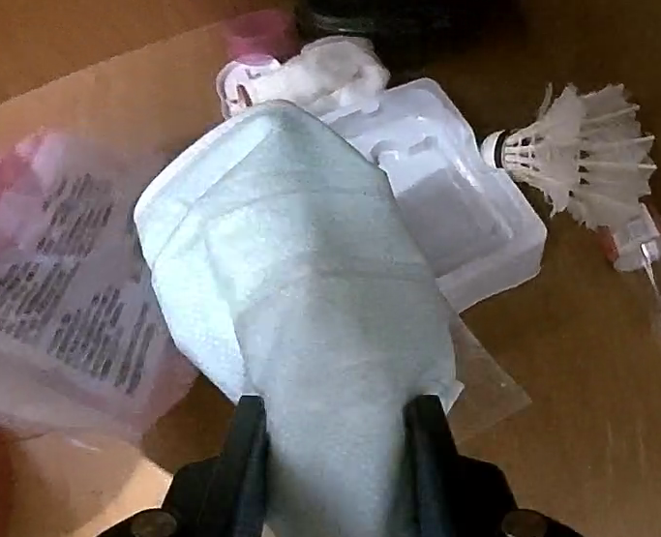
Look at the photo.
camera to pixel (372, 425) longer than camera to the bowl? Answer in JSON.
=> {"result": null}
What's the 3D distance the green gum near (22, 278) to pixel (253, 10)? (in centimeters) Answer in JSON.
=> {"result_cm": null}
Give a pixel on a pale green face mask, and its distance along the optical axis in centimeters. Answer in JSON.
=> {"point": [314, 270], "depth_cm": 13.3}
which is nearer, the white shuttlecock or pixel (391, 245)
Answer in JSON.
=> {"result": "pixel (391, 245)"}
